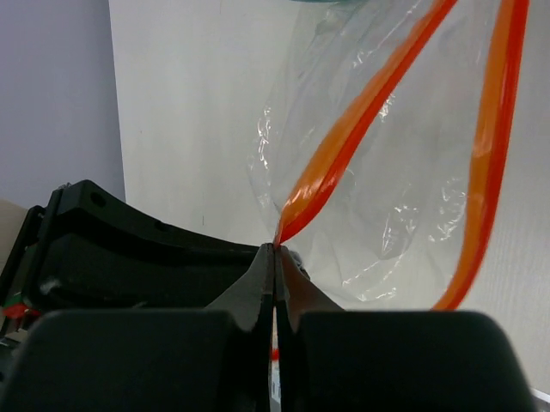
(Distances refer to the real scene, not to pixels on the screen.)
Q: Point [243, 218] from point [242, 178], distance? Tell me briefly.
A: Somewhere around 5.1 cm.
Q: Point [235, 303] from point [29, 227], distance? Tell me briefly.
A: Somewhere around 11.3 cm.
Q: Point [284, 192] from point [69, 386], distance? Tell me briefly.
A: Somewhere around 34.1 cm.
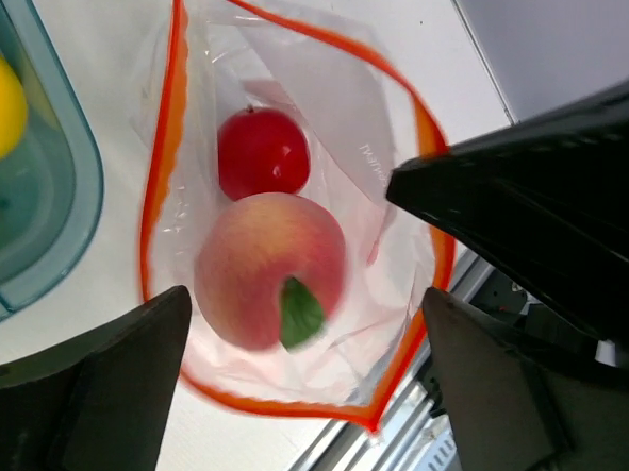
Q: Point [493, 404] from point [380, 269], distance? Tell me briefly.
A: Somewhere around 33.2 cm.
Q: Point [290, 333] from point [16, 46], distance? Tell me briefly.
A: Somewhere around 21.4 cm.
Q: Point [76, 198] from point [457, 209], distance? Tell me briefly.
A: Somewhere around 20.3 cm.
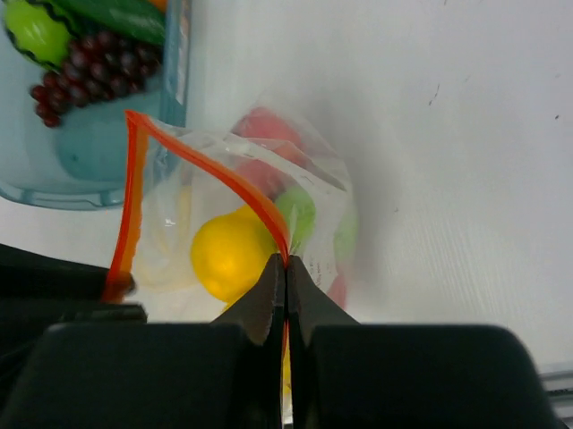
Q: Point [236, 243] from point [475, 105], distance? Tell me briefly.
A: Somewhere around 29.5 cm.
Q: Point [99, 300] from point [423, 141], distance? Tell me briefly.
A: Somewhere around 34.4 cm.
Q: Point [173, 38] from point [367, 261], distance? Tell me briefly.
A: Somewhere around 31.1 cm.
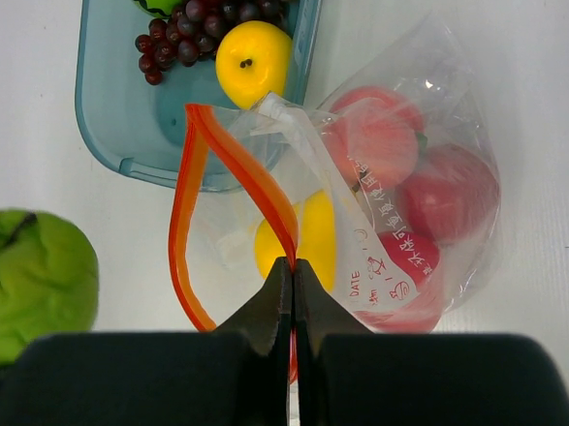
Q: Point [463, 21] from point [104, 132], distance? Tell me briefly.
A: Somewhere around 36.6 cm.
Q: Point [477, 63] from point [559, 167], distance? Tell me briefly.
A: Somewhere around 11.2 cm.
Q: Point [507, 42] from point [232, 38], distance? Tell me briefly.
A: Somewhere around 23.8 cm.
